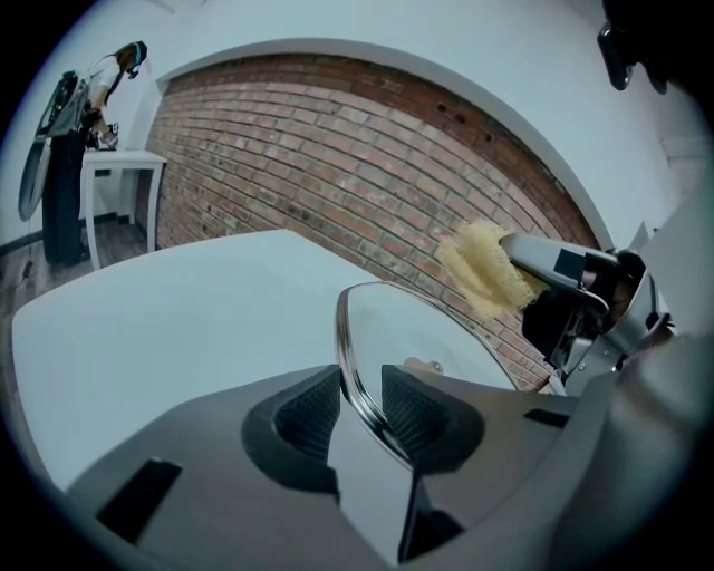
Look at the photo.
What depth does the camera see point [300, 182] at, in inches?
21.6 inches
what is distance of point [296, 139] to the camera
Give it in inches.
19.5 inches
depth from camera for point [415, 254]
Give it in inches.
22.4 inches
